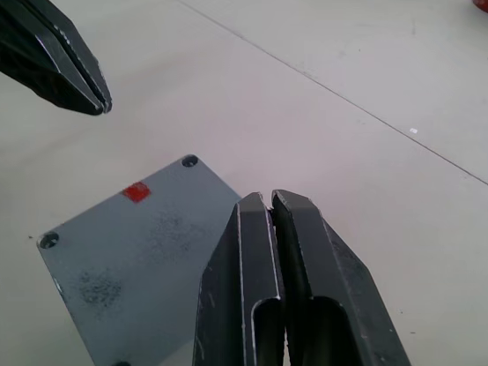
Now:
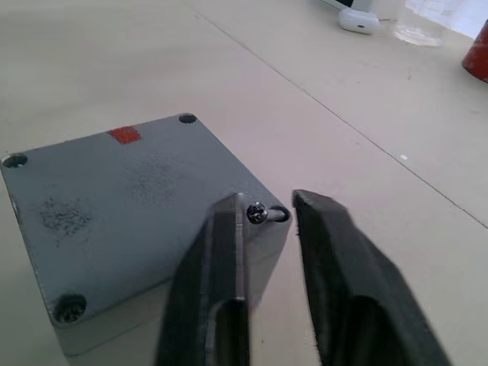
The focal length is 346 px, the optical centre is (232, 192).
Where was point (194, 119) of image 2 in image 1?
[196, 160]
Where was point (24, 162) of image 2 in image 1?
[56, 239]
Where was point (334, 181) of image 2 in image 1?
[343, 172]
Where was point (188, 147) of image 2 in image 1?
[194, 194]
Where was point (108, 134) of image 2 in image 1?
[122, 194]
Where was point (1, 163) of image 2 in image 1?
[38, 245]
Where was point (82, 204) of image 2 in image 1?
[112, 274]
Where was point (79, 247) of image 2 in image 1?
[117, 317]
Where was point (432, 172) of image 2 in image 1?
[443, 141]
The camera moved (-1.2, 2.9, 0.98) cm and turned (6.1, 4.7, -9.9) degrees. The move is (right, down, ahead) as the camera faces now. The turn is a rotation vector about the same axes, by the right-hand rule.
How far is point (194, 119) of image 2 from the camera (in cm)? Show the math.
Match in image 1: (196, 160)
Lens distortion: small
With the camera's turn undone = (196, 160) rotated by (-6.1, -4.7, 9.9) degrees = (170, 188)
Disparity in y = 188 - 119 = 69 px
Pixels from centre = 188 - 192 = -4 px
Depth = (focal length * move down - pixels from centre * move ahead) / disparity = (346 * 2.9 - (-4) * 0.98) / 69 = (1003.4 - (-3.92)) / 69 = 1007.32 / 69 = 14.6 cm
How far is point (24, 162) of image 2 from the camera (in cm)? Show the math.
Match in image 1: (56, 239)
Lens distortion: small
With the camera's turn undone = (56, 239) rotated by (-6.1, -4.7, 9.9) degrees = (6, 244)
Disparity in y = 244 - 162 = 82 px
Pixels from centre = 244 - 192 = 52 px
Depth = (focal length * move down - pixels from centre * move ahead) / disparity = (346 * 2.9 - 52 * 0.98) / 82 = (1003.4 - 50.96) / 82 = 952.44 / 82 = 11.6 cm
